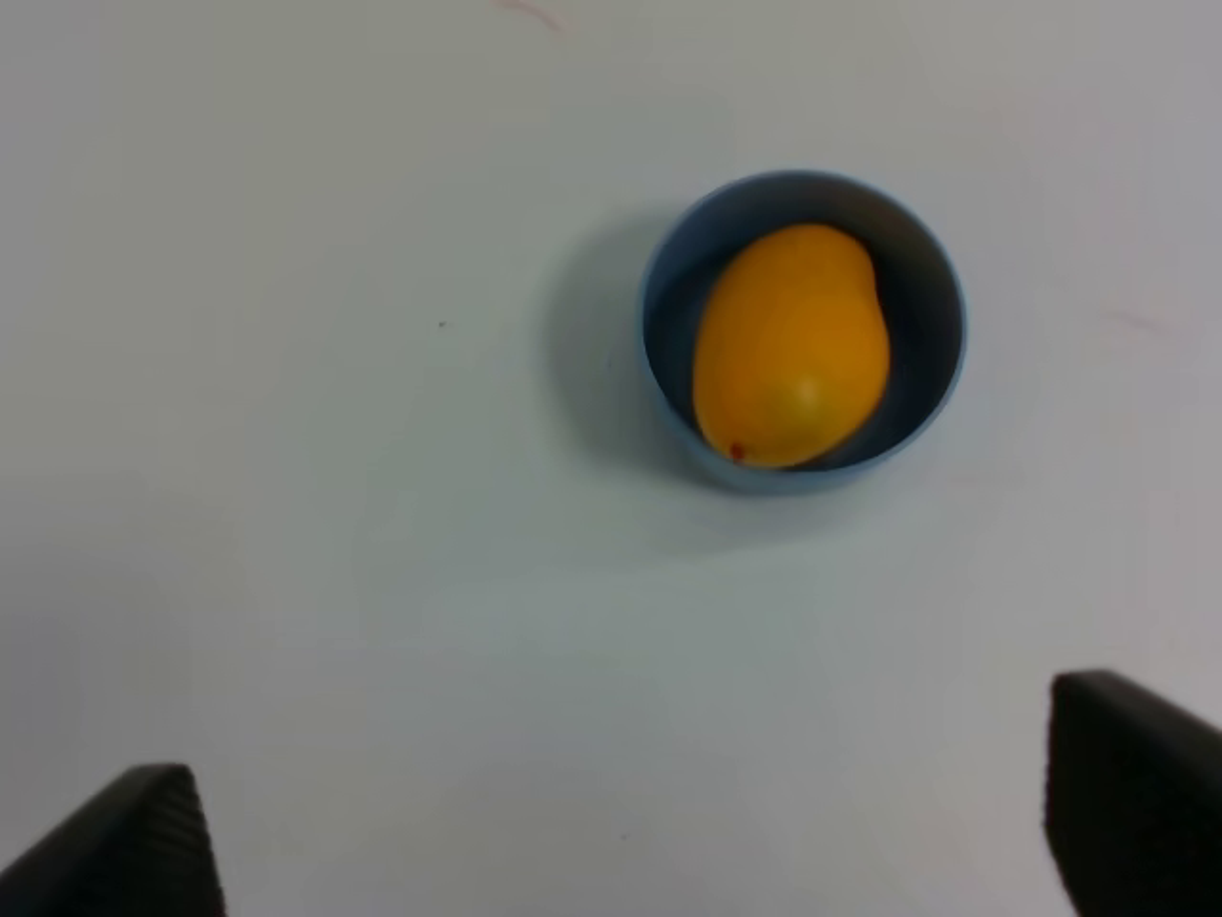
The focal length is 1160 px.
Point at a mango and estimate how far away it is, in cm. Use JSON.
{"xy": [791, 367], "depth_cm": 36.5}
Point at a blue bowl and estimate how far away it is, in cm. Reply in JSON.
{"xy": [919, 285], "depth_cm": 42.0}
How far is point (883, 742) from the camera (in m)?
0.411
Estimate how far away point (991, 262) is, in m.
0.463
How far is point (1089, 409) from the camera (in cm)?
44.6
